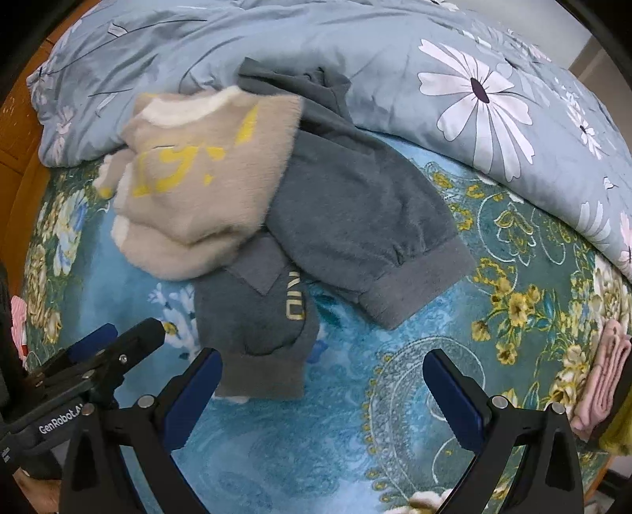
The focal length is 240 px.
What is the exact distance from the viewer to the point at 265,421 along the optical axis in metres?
0.246

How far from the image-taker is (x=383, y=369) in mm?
251

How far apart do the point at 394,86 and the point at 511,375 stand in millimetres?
408

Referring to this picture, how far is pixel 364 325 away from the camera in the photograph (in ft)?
0.856

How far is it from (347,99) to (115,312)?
0.447 meters

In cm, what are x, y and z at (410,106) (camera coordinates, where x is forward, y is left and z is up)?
(24.4, -12.4, 21.4)

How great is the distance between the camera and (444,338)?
0.795 ft

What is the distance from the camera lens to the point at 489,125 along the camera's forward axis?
0.725 feet

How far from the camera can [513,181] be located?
0.235 meters

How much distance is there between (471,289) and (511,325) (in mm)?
79

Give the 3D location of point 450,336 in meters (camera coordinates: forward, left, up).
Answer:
(0.241, -0.157, -0.075)

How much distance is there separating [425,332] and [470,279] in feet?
0.276

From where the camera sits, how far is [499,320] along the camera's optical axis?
229 mm

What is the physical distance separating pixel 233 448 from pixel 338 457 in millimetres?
134

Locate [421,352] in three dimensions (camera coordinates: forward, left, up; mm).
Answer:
(245, -120, -91)

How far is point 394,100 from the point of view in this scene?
24.6cm

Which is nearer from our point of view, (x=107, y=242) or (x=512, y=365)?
(x=512, y=365)

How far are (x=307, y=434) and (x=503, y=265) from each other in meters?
0.318

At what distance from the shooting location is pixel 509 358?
217 mm
